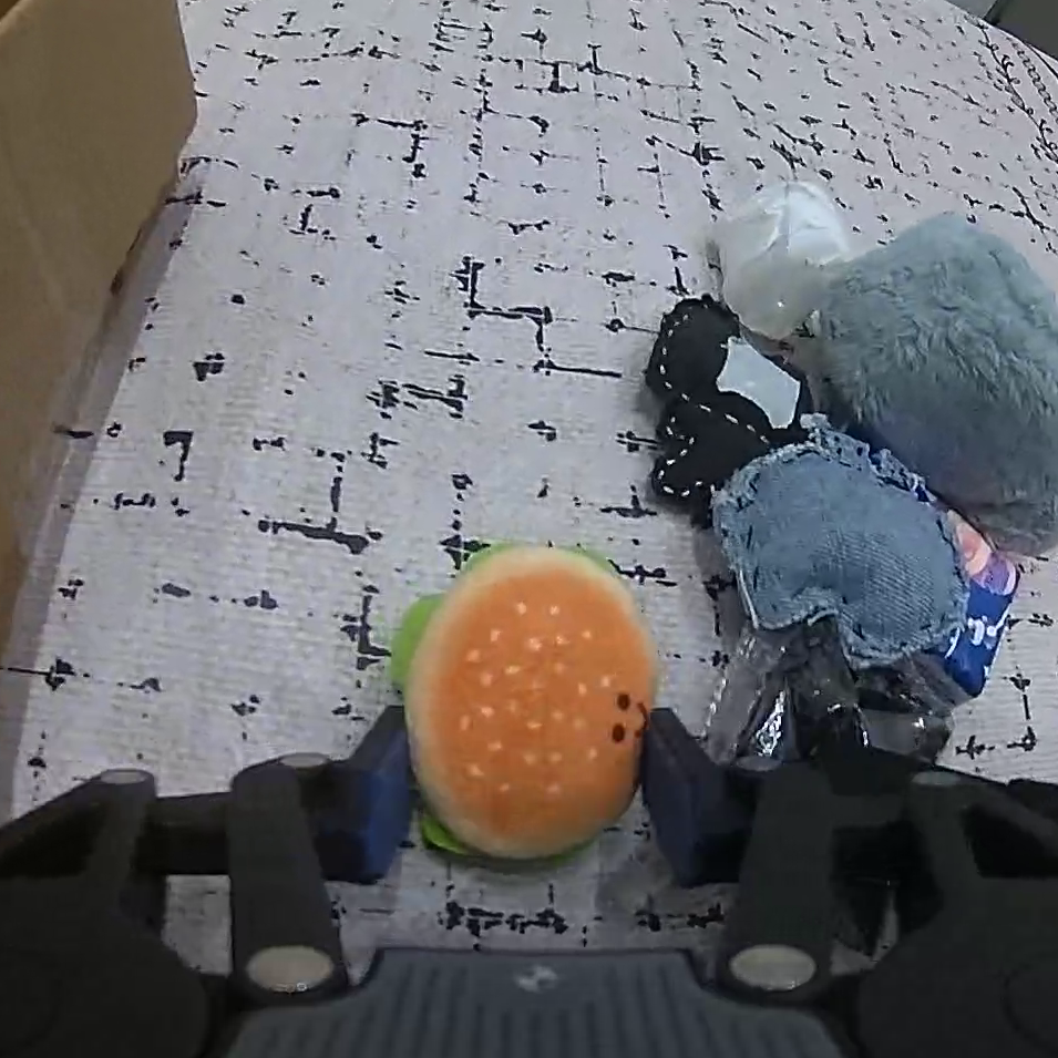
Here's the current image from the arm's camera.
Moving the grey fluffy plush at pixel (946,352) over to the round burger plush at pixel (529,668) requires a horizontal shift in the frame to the left.
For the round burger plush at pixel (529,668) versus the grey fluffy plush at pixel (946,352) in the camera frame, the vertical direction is down.
